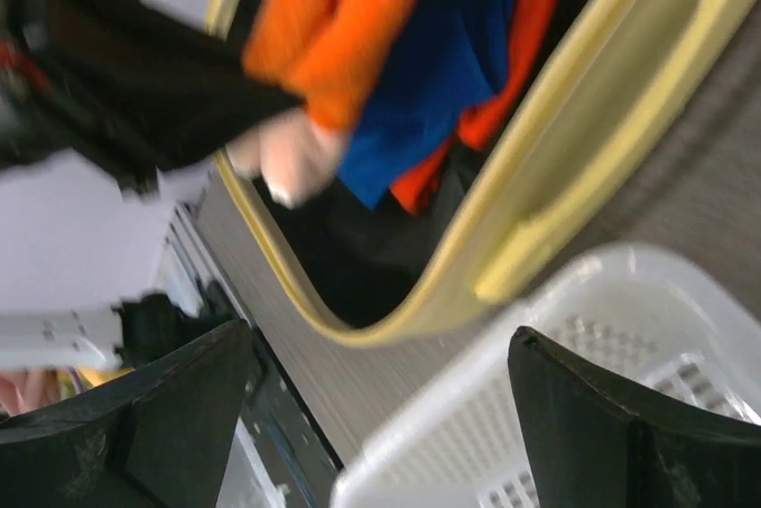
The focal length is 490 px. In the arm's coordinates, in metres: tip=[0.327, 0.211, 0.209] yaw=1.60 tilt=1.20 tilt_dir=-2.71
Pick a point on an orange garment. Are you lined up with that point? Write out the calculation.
Orange garment: pixel (481, 120)
Where the gripper would land if lowered straight down: (616, 341)
Gap right in the picture ≈ -0.055 m
Gap up in the picture ≈ 0.142 m
Picture right, in the arm's axes = (cos(yaw), sin(yaw)) = (cos(1.60), sin(1.60)) = (-0.029, 1.000)
Picture up, in the arm's axes = (-sin(yaw), cos(yaw)) = (-1.000, -0.029)
Move = gap right * picture right + gap up * picture up = -0.055 * (-0.029, 1.000) + 0.142 * (-1.000, -0.029) = (-0.140, -0.059) m
Goal = tip + move = (0.327, 0.211) + (-0.140, -0.059) = (0.187, 0.152) m
Distance to move = sqrt((-0.140)^2 + (-0.059)^2) = 0.152 m
Lined up (within 0.02 m)? 0.152 >= 0.02, so no
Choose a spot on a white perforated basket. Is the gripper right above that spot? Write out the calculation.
White perforated basket: pixel (632, 307)
Where the gripper would land if lowered straight down: (616, 341)
Gap right in the picture ≈ 0.037 m
Gap up in the picture ≈ 0.012 m
Picture right, in the arm's axes = (cos(yaw), sin(yaw)) = (cos(1.60), sin(1.60)) = (-0.029, 1.000)
Picture up, in the arm's axes = (-sin(yaw), cos(yaw)) = (-1.000, -0.029)
Move = gap right * picture right + gap up * picture up = 0.037 * (-0.029, 1.000) + 0.012 * (-1.000, -0.029) = (-0.013, 0.037) m
Goal = tip + move = (0.327, 0.211) + (-0.013, 0.037) = (0.314, 0.248) m
Distance to move = sqrt((-0.013)^2 + 0.037^2) = 0.039 m
Lined up (within 0.02 m)? 0.039 >= 0.02, so no
